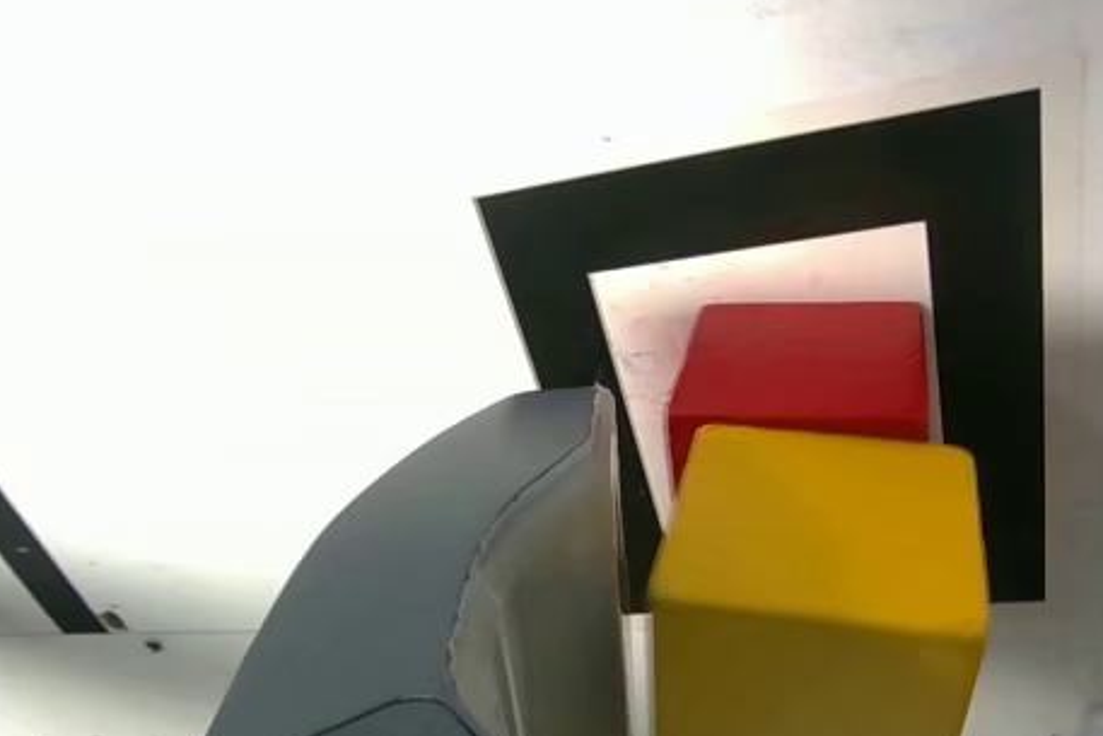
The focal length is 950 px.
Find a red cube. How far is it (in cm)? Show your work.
Pixel: (797, 363)
Endpoints: (671, 400), (928, 383)
Span in pixels = √((928 − 671)² + (400 − 383)²) = 258 px
Actual span ≈ 4.0 cm
Distance from the camera = focal length × actual span ÷ span in pixels = 950 × 4.0 ÷ 258 = 14.7 cm
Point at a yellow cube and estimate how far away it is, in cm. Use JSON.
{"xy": [821, 606], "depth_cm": 11.4}
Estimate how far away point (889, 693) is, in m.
0.116
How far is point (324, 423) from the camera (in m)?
0.219
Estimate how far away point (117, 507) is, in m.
0.255
